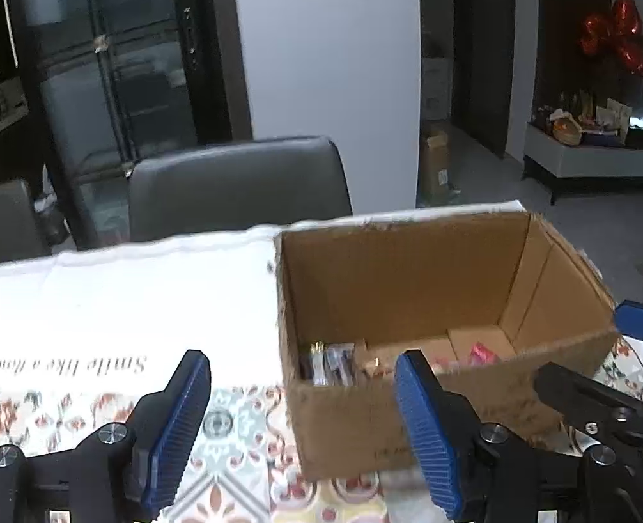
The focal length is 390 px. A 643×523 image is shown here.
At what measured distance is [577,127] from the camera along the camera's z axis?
5.855 feet

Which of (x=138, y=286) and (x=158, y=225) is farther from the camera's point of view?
(x=158, y=225)

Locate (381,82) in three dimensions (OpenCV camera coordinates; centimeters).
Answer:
(20.7, -60.3, 122.0)

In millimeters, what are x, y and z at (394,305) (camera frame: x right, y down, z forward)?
(69, 41, 362)

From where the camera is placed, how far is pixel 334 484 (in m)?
0.284

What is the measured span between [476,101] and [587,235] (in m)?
1.581

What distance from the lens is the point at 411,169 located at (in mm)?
1435

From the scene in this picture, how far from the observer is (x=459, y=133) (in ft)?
10.118

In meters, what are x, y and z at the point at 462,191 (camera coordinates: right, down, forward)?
(0.849, -0.417, 2.231)

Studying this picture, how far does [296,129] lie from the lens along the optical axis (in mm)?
1283

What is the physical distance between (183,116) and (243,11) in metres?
0.453

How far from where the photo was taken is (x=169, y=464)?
79 mm

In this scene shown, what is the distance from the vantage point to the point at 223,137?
132.9cm

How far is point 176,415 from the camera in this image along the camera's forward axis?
0.287 feet

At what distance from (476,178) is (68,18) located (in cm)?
237.0

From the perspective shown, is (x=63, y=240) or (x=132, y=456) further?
(x=63, y=240)

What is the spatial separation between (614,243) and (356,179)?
1.535m

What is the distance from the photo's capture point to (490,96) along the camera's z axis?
103.04 inches

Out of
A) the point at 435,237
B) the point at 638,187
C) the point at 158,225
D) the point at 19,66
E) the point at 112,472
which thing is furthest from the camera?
the point at 638,187

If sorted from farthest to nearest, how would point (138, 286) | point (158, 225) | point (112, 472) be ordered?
point (158, 225), point (138, 286), point (112, 472)

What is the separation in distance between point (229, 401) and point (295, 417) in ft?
0.563

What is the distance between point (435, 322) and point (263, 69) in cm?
106.0
